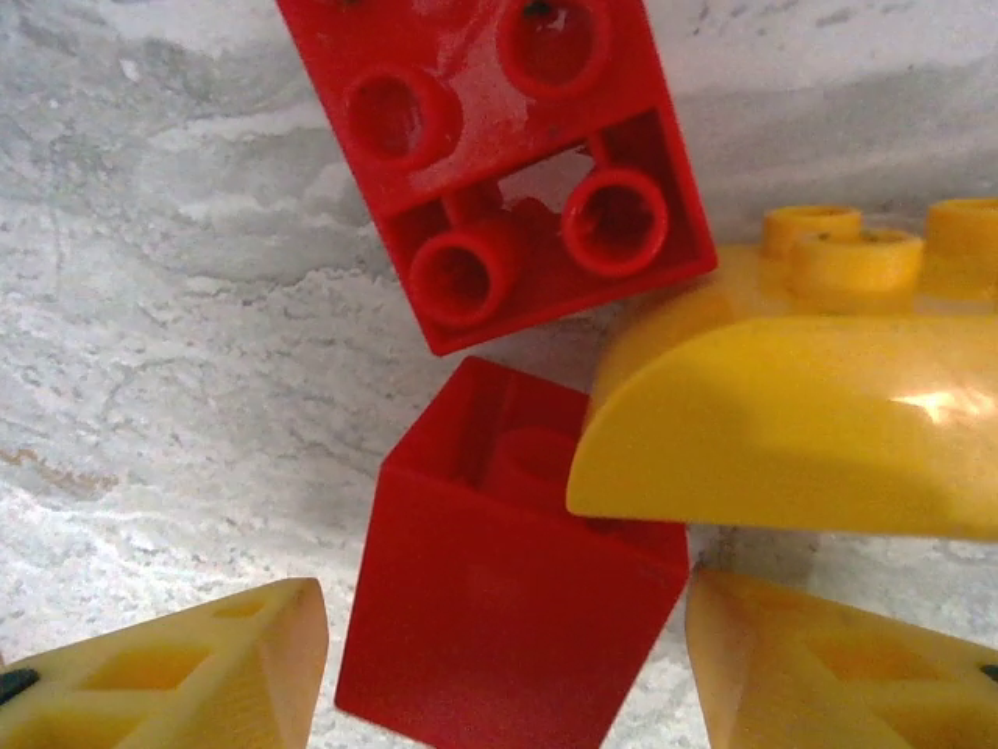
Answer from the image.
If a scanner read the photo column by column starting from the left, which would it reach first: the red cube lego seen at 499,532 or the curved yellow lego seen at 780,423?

the red cube lego

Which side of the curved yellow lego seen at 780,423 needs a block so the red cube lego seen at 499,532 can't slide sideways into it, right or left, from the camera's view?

left

